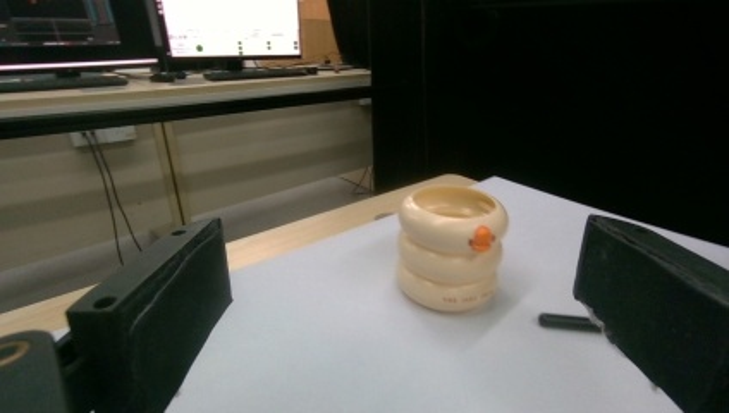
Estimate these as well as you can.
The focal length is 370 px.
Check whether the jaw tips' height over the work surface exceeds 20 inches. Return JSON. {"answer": false}
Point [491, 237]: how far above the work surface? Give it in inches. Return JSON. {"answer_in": 3.4}
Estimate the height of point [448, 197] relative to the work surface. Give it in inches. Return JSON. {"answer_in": 3.4}
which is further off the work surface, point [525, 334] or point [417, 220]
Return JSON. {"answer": "point [417, 220]"}
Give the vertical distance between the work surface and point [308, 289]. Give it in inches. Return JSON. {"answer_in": 0.0}
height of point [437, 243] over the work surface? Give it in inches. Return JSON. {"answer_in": 3.0}
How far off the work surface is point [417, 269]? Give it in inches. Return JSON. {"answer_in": 1.7}
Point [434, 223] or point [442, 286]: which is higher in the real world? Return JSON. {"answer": "point [434, 223]"}
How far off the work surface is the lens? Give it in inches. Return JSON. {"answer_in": 9.7}
